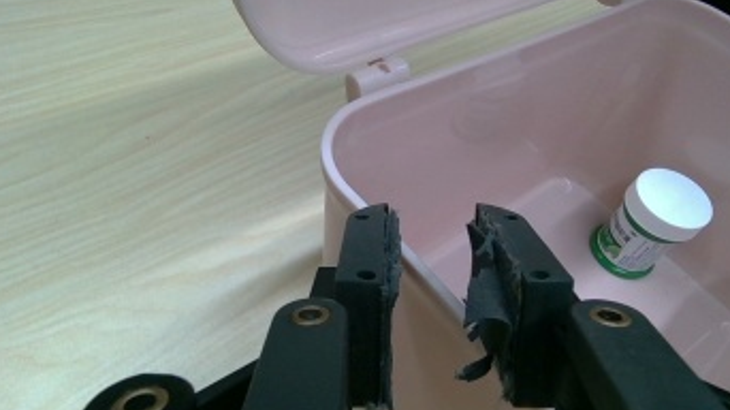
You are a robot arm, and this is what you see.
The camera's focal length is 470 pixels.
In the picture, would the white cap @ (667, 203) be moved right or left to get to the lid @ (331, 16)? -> left
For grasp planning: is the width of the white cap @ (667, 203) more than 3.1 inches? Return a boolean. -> false
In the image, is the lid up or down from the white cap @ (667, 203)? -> up
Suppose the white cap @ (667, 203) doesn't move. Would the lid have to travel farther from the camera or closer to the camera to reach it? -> farther
